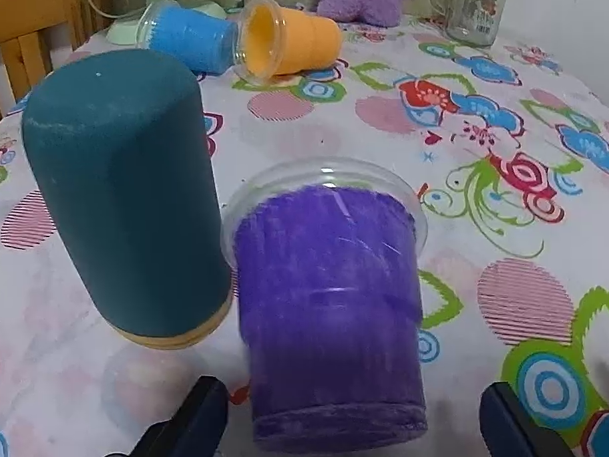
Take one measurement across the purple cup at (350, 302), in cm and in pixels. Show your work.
Real span ≈ 5.4 cm
Endpoints: (239, 319), (420, 292)
Apparent span = √((420 − 239)² + (319 − 292)²) = 183 px
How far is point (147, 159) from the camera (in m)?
0.10
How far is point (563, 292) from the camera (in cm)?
20.3
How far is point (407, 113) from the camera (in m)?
0.31
